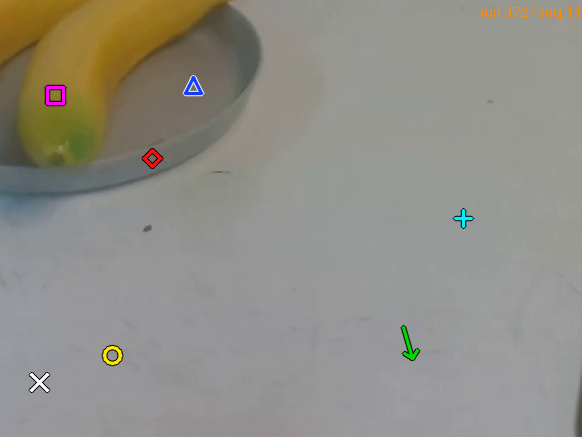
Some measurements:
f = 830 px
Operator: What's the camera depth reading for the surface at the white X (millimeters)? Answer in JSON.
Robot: {"result_mm": 292}
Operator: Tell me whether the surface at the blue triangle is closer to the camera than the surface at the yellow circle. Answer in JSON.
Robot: {"result": false}
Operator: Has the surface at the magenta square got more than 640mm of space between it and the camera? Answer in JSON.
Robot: {"result": false}
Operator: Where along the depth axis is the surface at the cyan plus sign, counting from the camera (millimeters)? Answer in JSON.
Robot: {"result_mm": 361}
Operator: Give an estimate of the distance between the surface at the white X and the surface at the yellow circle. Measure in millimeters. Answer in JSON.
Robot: {"result_mm": 26}
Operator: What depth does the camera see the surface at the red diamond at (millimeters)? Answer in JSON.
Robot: {"result_mm": 379}
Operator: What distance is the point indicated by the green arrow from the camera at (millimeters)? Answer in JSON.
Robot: {"result_mm": 299}
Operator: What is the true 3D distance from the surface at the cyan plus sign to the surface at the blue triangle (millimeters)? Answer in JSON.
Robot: {"result_mm": 164}
